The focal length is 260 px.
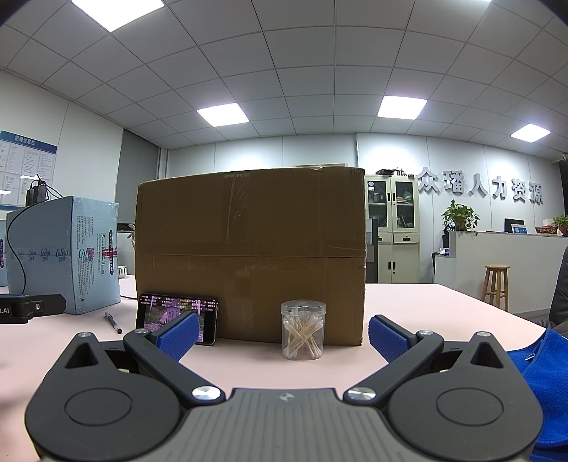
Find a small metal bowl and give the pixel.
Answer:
(123,272)

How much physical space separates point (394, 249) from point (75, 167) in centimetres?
440.5

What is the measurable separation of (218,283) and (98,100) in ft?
11.404

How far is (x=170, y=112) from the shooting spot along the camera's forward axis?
3055 mm

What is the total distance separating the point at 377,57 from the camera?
1.941 meters

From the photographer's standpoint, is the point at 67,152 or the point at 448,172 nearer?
the point at 67,152

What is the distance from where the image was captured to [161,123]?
131.78 inches

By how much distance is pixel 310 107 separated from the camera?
3.138m

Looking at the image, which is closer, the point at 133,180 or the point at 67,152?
the point at 67,152

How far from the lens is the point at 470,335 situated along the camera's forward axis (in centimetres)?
37.5

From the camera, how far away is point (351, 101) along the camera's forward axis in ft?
9.528

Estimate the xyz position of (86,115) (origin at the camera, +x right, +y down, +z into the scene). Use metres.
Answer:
(-2.591, -1.777, 2.381)

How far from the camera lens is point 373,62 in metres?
2.035

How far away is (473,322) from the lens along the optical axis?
444mm

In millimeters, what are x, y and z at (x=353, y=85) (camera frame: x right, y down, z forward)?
(772, -1901, 2523)

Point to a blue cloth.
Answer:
[533, 384]

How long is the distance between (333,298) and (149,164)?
4.681 metres

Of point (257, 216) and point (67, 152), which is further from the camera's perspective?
point (67, 152)

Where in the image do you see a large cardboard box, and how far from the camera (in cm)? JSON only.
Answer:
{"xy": [249, 256], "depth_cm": 41.9}

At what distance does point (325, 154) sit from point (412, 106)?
1.661 meters
